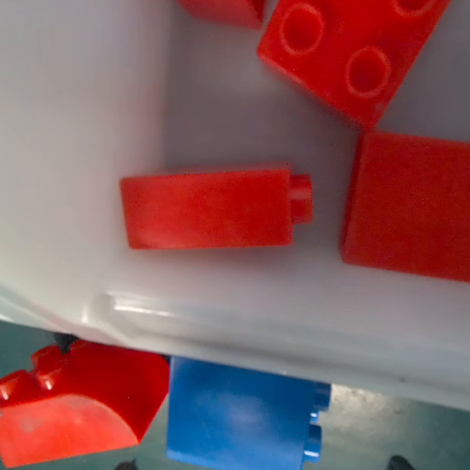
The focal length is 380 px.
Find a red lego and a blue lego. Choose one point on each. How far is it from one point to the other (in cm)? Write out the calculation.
Red lego: at (435, 195), depth ≈ 9.2 cm
Blue lego: at (241, 414), depth ≈ 10.5 cm
Difference across the image ≈ 7.2 cm
Depth difference = 10.5 - 9.2 = 1.3 cm
Distance = sqrt(difference across the image^2 + depth difference^2) = sqrt(7.2^2 + 1.3^2) = 7.3 cm
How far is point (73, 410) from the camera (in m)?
0.108
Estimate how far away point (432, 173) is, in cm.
9.1
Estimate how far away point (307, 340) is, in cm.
8.6
